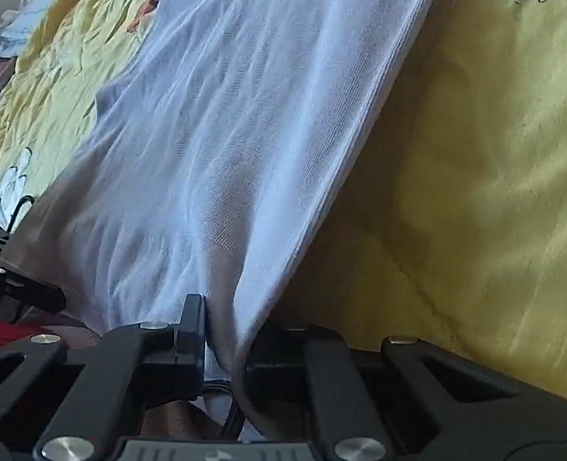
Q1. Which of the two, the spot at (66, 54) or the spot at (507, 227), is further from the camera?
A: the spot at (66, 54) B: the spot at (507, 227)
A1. A

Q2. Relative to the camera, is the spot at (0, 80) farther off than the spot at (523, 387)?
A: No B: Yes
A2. B

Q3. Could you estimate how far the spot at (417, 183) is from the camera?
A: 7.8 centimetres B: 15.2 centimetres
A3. B

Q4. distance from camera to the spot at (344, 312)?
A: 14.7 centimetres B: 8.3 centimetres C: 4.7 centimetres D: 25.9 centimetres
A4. A

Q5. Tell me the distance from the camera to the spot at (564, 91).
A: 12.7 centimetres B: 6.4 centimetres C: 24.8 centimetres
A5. A

